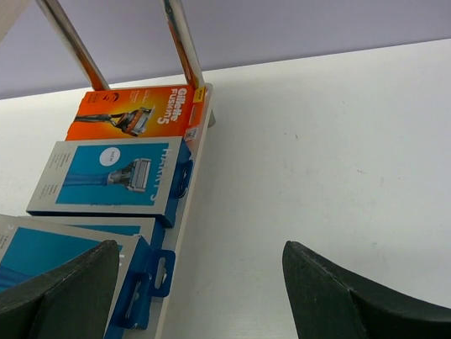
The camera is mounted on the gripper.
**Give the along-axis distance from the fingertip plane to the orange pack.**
Around 313 millimetres.

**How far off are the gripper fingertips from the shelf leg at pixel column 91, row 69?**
Around 431 millimetres.

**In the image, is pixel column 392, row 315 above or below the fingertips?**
Below.

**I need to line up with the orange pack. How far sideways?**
Left by 72 millimetres.

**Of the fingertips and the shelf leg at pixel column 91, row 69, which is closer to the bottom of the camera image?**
The fingertips.

